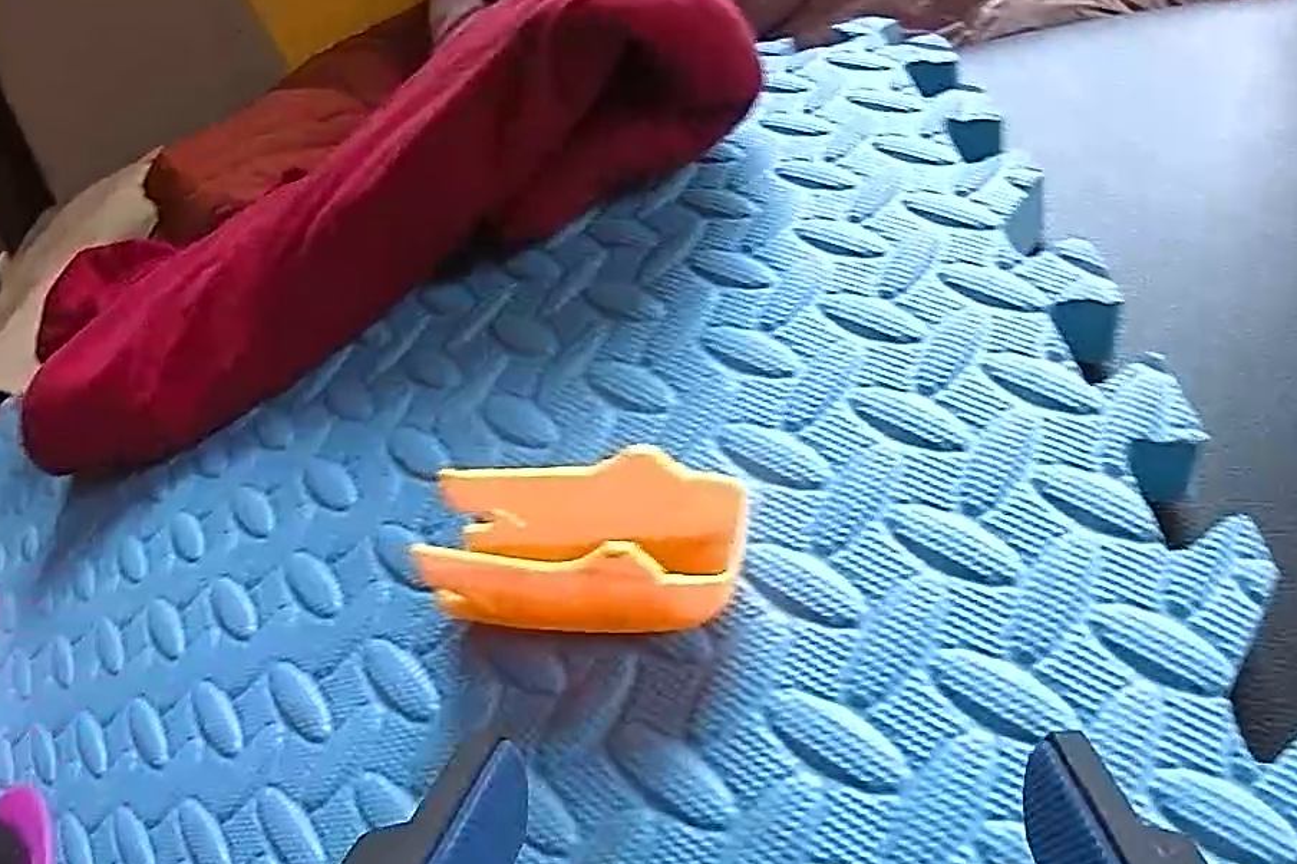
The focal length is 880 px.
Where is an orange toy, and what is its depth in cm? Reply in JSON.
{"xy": [629, 541], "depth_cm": 16.6}
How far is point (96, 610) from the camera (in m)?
0.235
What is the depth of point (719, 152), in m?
0.279
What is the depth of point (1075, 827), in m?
0.094
